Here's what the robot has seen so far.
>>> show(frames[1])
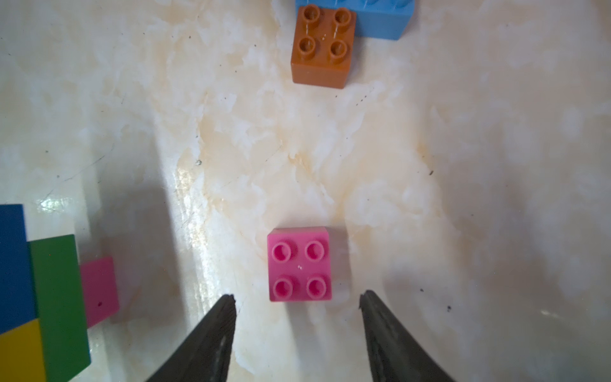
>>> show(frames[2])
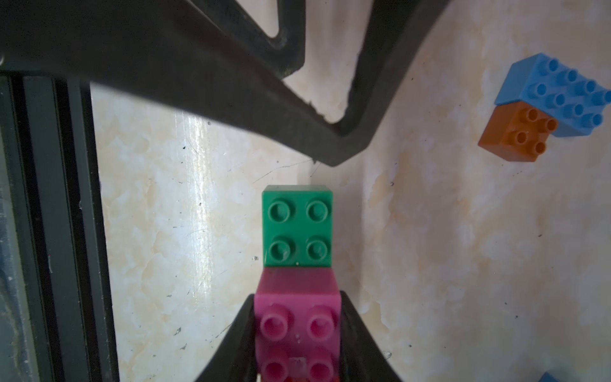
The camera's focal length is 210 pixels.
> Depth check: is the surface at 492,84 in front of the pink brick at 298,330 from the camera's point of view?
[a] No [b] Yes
[a]
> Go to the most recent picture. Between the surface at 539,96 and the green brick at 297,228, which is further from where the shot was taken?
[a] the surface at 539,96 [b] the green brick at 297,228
[a]
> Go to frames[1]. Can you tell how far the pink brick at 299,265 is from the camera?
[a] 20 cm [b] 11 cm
[b]
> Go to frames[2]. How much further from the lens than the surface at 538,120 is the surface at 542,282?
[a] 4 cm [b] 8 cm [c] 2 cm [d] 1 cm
[a]
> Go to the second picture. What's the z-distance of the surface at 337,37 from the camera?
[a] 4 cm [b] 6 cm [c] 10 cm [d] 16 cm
[d]
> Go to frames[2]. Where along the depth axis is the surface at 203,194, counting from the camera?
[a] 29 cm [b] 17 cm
[b]
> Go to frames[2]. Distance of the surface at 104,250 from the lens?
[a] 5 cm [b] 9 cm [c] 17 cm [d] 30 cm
[c]
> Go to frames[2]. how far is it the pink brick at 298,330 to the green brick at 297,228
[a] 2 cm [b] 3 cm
[b]
